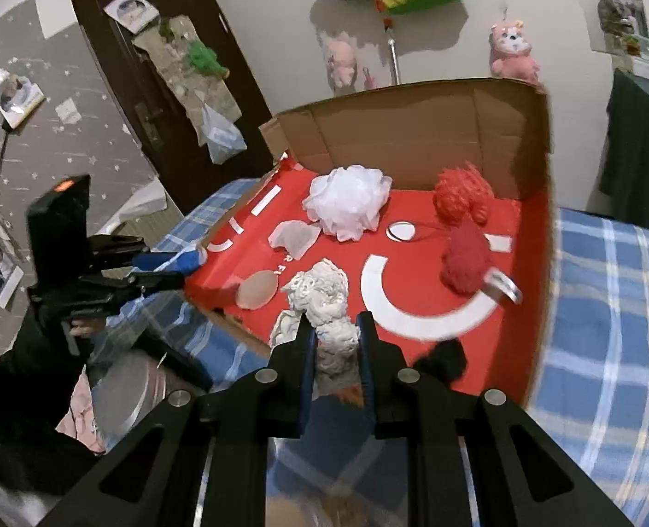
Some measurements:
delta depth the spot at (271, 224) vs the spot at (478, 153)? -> 12.4 cm.
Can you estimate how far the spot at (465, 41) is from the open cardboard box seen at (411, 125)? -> 91.7 cm.
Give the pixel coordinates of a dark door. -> (166, 70)
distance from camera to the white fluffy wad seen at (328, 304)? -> 10.4 cm.
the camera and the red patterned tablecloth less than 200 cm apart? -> Not in view.
